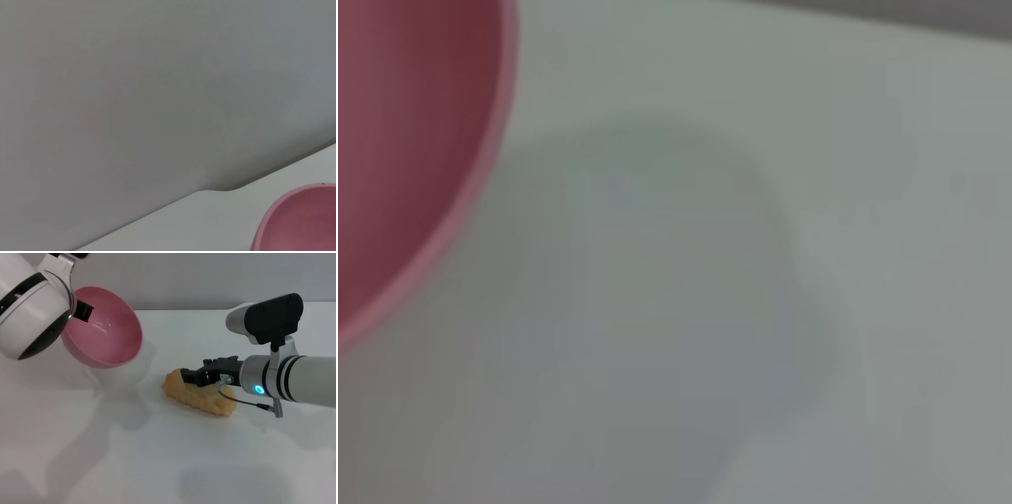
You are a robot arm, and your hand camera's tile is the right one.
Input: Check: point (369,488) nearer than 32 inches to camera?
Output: yes
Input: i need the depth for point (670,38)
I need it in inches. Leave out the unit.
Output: 17.6
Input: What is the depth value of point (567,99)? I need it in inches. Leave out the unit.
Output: 17.0
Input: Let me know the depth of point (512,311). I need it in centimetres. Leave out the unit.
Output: 38.5
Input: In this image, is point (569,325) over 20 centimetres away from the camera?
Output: yes
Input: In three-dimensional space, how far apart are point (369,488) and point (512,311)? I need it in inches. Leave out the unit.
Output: 2.4
